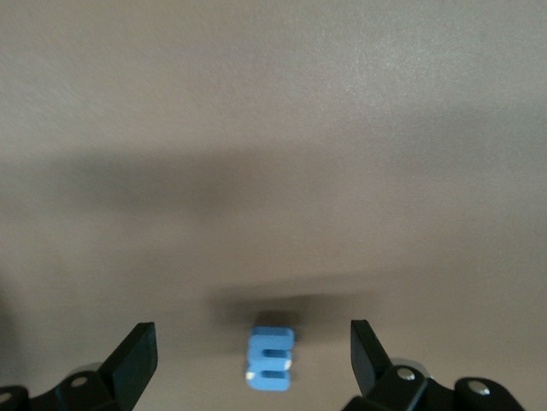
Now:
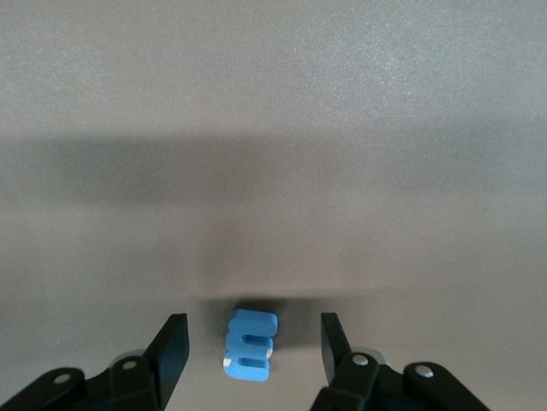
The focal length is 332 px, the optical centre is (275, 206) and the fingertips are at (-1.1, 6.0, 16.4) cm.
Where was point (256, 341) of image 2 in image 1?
[275, 354]
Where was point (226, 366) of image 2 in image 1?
[248, 379]
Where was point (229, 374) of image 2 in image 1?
[252, 386]
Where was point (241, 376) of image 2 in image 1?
[263, 387]
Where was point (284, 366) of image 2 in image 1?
[303, 375]
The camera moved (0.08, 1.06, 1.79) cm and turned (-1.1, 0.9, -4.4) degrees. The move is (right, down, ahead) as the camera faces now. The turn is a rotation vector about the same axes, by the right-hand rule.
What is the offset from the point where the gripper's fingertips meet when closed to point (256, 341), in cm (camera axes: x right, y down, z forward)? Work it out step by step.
Same point in image 1: (275, 354)
Lens distortion: small
With the camera's turn undone = (275, 354) rotated by (1.1, -0.9, 4.4) degrees = (259, 346)
Disparity in y = 346 - 341 = 5 px, too small to triangulate
Depth by eye ≈ 15.9 cm
Right of the camera = (x - centre x) * depth / focal length = (256 - 275) * 15.9 / 332 = -0.9 cm
Down from the camera = (y - centre y) * depth / focal length = (341 - 206) * 15.9 / 332 = 6.5 cm
Offset = (right, down, depth) - fingertips = (-0.9, 6.5, 15.9) - (-1.1, 6.0, 16.4) = (0.2, 0.5, -0.5) cm
Between the fingers? yes
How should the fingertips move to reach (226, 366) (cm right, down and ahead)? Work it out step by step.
Same point in image 1: (248, 379)
Lens distortion: small
With the camera's turn undone = (248, 379) rotated by (1.1, -0.9, 4.4) degrees = (230, 369)
Disparity in x = 230 - 226 = 4 px, too small to triangulate
Depth by eye ≈ 15.7 cm
Right of the camera = (x - centre x) * depth / focal length = (226 - 275) * 15.7 / 332 = -2.3 cm
Down from the camera = (y - centre y) * depth / focal length = (366 - 206) * 15.7 / 332 = 7.6 cm
Offset = (right, down, depth) - fingertips = (-2.3, 7.6, 15.7) - (-1.1, 6.0, 16.4) = (-1.2, 1.6, -0.7) cm
Between the fingers? maybe
